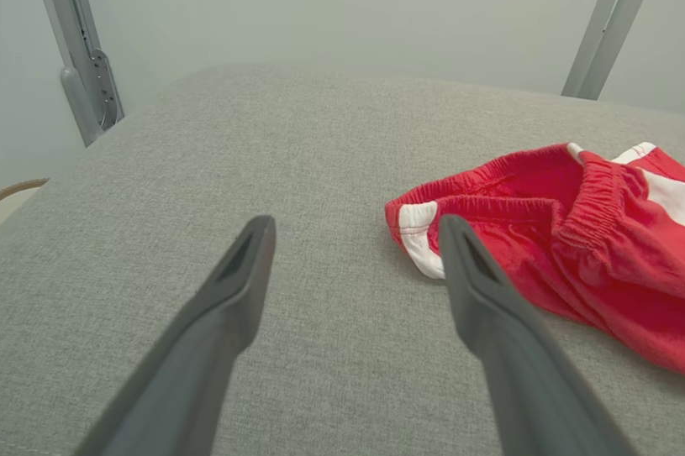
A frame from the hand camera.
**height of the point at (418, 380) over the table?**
0.0 centimetres.

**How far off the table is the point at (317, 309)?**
0.0 centimetres.

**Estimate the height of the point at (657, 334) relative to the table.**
2.6 centimetres.

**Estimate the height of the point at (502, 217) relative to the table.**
3.2 centimetres.

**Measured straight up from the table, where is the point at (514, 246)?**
2.9 centimetres.

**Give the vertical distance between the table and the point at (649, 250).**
7.2 centimetres.

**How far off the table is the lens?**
21.2 centimetres.

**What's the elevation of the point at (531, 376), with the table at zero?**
15.0 centimetres.

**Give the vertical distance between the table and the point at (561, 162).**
6.2 centimetres.

